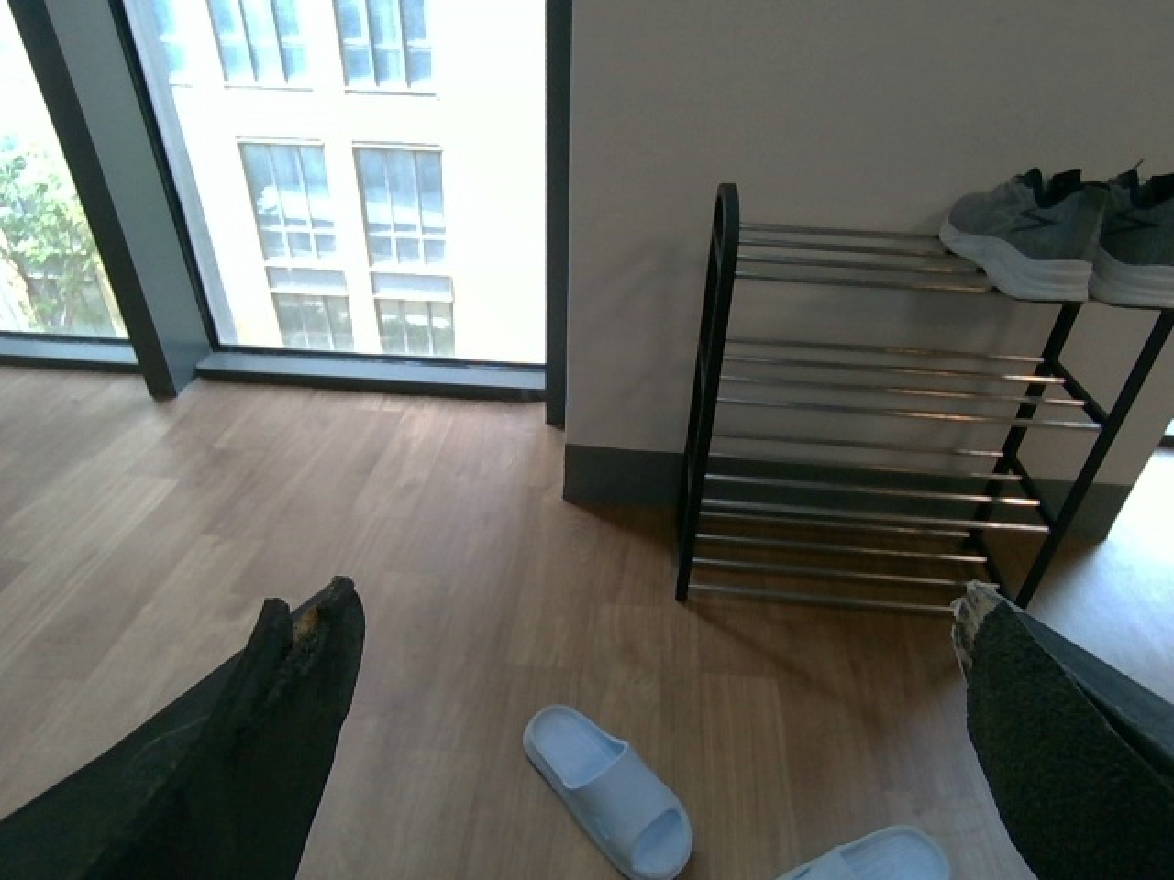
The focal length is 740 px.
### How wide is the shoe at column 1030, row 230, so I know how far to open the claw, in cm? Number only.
14.8

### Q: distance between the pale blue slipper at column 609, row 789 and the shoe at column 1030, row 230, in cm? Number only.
66.2

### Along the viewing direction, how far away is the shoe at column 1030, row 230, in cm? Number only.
65.9

